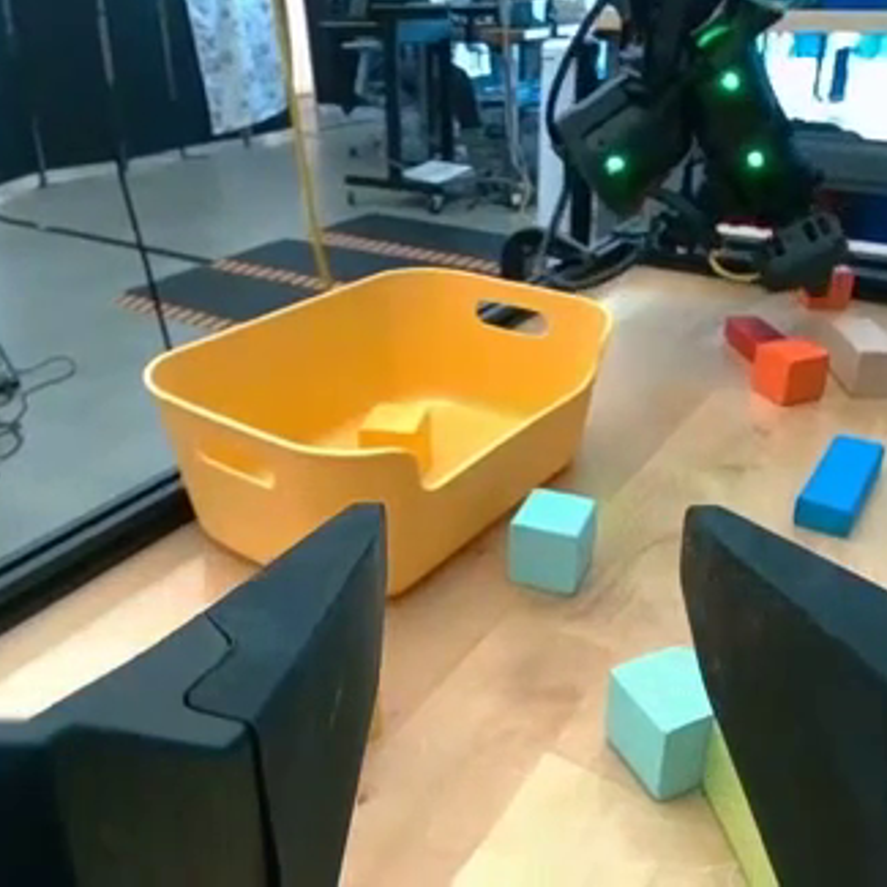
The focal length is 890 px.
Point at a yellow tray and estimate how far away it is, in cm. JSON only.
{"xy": [364, 397], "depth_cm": 50.1}
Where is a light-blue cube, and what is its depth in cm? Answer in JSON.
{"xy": [549, 544], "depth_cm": 35.9}
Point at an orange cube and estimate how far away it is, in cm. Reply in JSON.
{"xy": [787, 358], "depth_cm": 51.7}
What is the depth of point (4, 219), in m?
4.71
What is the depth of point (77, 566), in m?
0.38
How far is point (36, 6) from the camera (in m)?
5.00
